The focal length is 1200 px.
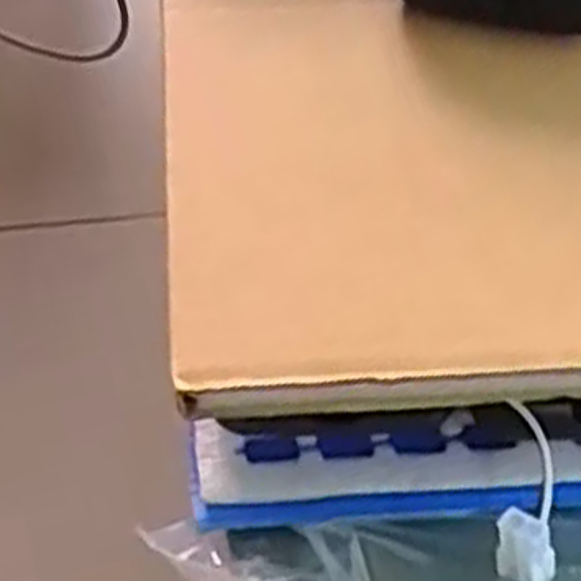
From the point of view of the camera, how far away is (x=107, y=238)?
137.5 cm

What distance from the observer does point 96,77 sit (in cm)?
111.3

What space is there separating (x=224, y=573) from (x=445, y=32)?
16.2 cm

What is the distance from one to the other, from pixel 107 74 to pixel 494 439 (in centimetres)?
86.2

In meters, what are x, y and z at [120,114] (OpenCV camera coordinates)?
(-0.167, -0.174, 1.186)

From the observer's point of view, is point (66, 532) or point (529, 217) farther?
point (66, 532)

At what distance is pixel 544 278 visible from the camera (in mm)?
289

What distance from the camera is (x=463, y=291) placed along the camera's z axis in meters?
0.289

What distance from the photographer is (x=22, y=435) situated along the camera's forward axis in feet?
5.185

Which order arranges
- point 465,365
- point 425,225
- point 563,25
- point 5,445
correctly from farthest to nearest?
1. point 5,445
2. point 563,25
3. point 425,225
4. point 465,365

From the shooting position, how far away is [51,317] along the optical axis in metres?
1.472

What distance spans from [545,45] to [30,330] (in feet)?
3.982

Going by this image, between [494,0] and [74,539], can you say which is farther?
[74,539]

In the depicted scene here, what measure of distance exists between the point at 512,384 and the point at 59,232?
3.749ft

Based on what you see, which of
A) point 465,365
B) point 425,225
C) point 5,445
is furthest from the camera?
point 5,445

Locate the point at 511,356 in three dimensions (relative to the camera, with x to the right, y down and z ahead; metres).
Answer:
(0.050, 0.015, 0.270)

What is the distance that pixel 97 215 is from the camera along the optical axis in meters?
1.348

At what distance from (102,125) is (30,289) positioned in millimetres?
298

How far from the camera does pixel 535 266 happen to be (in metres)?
0.293

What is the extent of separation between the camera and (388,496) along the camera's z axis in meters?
0.317

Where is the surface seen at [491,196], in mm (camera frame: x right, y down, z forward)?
(53, -25, 313)

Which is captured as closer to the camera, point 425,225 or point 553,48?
point 425,225

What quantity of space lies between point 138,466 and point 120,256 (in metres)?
0.332
